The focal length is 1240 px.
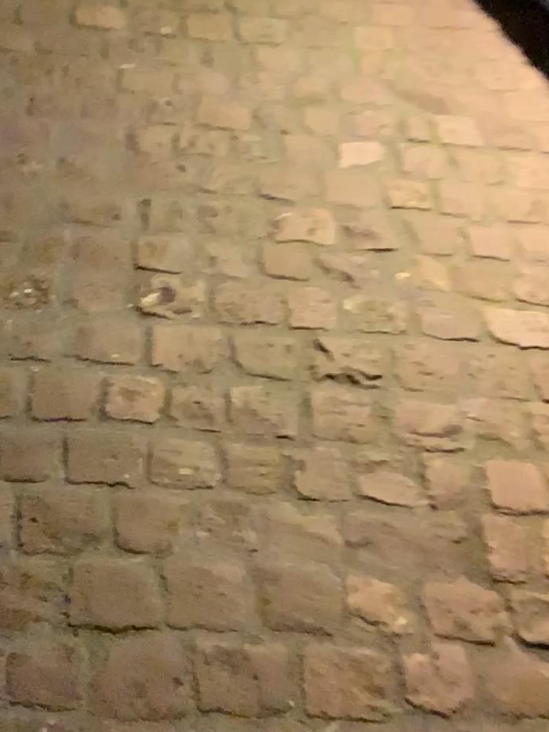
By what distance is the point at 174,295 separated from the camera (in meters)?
1.89

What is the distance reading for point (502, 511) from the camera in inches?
65.7

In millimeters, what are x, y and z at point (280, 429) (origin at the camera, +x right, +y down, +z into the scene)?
(7, 87, 1708)

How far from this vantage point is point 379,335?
6.20ft

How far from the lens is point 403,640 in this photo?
148 centimetres

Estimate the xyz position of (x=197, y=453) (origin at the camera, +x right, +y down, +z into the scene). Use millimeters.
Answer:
(-102, 116, 1652)

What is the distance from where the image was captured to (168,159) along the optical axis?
2154 millimetres

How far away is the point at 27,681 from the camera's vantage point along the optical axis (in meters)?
1.36

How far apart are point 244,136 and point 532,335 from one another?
2.15ft

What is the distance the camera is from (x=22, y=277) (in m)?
1.87

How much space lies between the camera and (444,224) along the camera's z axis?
2.13 metres

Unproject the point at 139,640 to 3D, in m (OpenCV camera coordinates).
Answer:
(-0.15, 0.31, 1.42)

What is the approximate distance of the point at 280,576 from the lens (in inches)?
60.0
